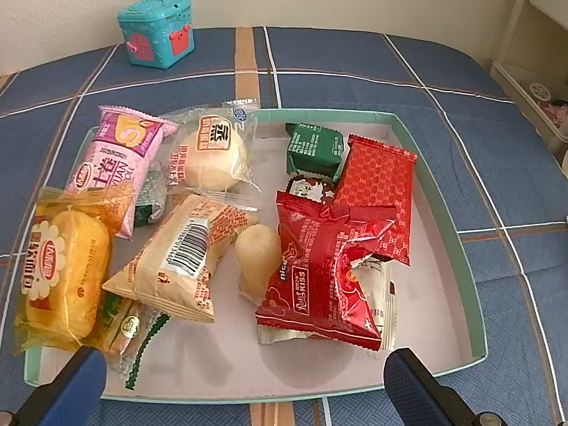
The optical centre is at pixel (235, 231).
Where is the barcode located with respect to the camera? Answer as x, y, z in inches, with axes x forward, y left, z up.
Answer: (7.1, 1.2, -0.2)
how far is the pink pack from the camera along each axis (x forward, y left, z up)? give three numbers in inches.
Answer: (8.3, 3.2, 2.6)
